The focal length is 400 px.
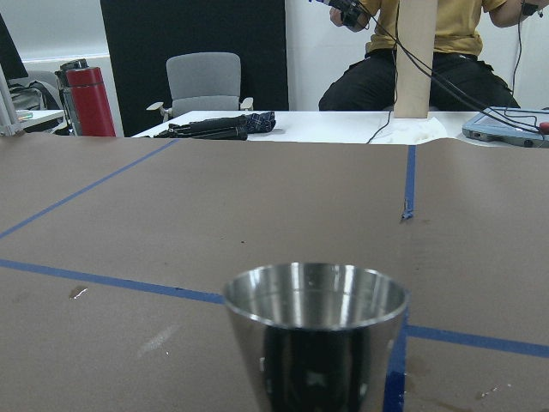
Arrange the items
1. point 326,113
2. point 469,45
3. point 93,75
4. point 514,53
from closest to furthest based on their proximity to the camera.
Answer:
point 93,75
point 326,113
point 469,45
point 514,53

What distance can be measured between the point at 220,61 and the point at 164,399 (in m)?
2.283

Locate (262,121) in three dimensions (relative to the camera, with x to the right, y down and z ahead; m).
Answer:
(-0.033, -0.238, 1.097)

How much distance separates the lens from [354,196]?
0.450m

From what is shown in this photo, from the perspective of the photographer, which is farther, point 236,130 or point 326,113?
point 326,113

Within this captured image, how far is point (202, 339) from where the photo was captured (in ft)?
0.860

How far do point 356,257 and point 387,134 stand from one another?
2.466 ft

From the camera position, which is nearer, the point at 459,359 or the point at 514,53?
the point at 459,359

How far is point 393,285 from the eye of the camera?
0.735 feet

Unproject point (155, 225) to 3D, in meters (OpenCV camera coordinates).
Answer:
(-0.125, 0.018, 0.418)

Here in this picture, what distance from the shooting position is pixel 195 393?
22.4 centimetres

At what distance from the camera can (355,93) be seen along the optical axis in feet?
4.425

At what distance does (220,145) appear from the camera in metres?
0.667

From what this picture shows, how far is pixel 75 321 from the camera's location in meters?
0.287

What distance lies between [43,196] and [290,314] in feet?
1.501

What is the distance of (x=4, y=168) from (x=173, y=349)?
55.2 centimetres

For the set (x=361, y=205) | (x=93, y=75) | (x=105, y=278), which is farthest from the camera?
(x=93, y=75)

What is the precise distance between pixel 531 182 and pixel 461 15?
1.200m

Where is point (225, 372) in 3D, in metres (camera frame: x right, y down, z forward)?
(-0.030, 0.097, 0.236)

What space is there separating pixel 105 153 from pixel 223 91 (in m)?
1.778

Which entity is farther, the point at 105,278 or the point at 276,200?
the point at 276,200

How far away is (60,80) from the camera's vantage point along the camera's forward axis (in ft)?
2.642

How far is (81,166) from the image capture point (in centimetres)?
61.9
